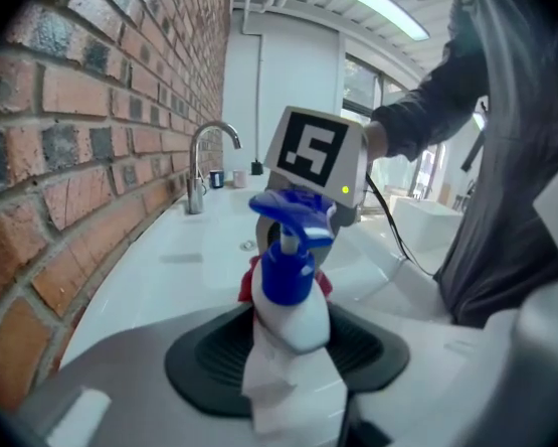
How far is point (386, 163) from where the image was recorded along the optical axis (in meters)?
2.432

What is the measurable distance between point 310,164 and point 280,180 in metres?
0.032

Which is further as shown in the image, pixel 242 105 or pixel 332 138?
pixel 242 105

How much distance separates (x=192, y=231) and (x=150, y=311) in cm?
22.4

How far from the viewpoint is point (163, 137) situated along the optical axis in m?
0.312

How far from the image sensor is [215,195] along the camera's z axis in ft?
2.106

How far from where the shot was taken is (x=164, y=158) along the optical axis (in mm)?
331

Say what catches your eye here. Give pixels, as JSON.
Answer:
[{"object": "red cloth", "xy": [246, 280]}, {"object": "white soap dispenser", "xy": [291, 302]}]

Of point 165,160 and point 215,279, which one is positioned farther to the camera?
point 165,160

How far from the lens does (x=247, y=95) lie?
53.91 inches

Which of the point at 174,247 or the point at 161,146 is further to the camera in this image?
the point at 161,146

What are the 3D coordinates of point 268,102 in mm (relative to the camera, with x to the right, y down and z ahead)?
(-118, -1349, 1449)

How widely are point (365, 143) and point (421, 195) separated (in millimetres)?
3842

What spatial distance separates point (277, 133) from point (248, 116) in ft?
5.797

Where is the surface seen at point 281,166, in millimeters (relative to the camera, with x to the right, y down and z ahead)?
(2, -51, 131)

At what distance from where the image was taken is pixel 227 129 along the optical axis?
1.177 feet

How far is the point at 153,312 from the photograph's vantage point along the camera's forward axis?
5.73 inches

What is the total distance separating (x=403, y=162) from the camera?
250.0 cm
